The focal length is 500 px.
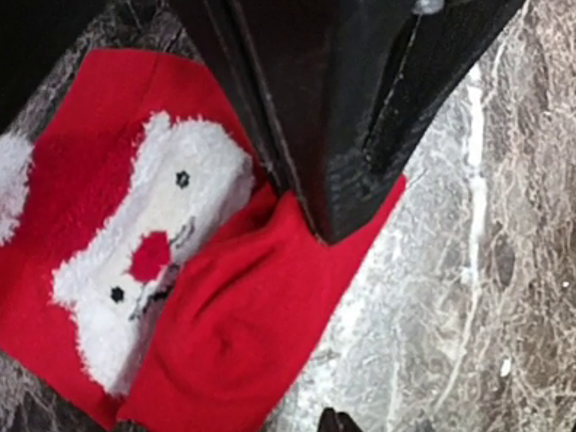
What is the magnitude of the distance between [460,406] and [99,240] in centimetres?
11.0

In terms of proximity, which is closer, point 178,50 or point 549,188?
point 178,50

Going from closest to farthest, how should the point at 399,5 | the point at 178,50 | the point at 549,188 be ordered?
1. the point at 399,5
2. the point at 178,50
3. the point at 549,188

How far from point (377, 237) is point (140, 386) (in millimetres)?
70

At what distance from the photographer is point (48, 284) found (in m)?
0.11

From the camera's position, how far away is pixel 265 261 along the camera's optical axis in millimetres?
100

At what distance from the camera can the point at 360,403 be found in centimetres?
12.7

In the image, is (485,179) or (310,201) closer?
(310,201)

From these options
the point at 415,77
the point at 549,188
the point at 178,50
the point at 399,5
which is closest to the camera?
the point at 399,5

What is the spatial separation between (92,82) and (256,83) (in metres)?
0.06

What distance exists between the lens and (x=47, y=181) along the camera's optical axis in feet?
0.36

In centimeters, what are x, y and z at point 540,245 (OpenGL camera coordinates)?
(8.0, -1.0, -14.4)

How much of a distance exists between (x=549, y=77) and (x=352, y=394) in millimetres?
119

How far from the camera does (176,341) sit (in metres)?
0.10

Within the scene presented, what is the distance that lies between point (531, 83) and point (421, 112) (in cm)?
8.2

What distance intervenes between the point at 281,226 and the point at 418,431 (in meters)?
0.08

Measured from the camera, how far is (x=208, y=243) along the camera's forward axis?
110mm

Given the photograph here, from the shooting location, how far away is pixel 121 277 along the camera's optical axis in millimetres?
109

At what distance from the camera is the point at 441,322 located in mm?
134

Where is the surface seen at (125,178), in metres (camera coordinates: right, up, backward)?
(-0.037, 0.009, -0.111)

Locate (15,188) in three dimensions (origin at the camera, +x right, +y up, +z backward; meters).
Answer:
(-0.066, 0.006, -0.108)

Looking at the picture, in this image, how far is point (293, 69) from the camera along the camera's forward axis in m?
0.06

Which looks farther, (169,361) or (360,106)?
(169,361)
